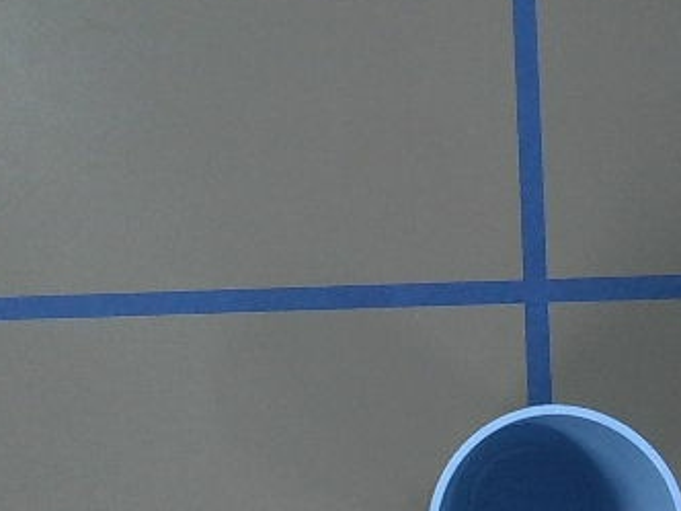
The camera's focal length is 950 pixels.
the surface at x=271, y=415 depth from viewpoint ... 0.404 m
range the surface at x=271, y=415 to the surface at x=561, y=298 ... 0.132 m
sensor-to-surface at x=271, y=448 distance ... 0.401 m
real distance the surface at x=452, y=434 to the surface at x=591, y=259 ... 0.094 m
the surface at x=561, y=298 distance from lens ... 0.397 m
